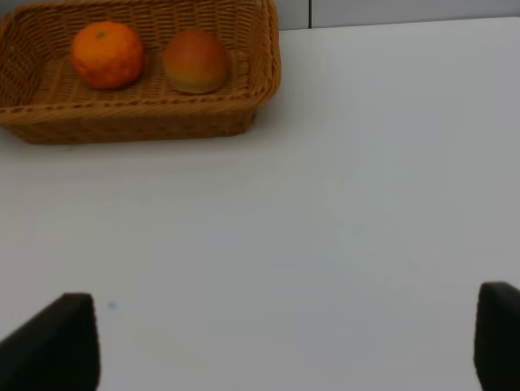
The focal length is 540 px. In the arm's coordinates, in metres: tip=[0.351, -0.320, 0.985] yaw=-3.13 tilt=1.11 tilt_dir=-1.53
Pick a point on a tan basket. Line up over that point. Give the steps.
Tan basket: pixel (124, 122)
Spot straight below the gripper: below the image
Offset right in the image ≈ -0.154 m
Offset up in the image ≈ 0.323 m
Image right, in the arm's axes = (cos(yaw), sin(yaw)) = (cos(-3.13), sin(-3.13)) = (-1.000, -0.012)
Image up, in the arm's axes = (-sin(yaw), cos(yaw)) = (0.012, -1.000)
Move = offset right × image right + offset up × image up = -0.154 × (-1.000, -0.012) + 0.323 × (0.012, -1.000) = (0.158, -0.321) m
New position = tip + move = (0.351, -0.320) + (0.158, -0.321) = (0.509, -0.641) m
Length of the move = √(0.158² + (-0.321)²) = 0.358 m
Already lined up (within 0.02 m)? 0.358 ≥ 0.02, so no
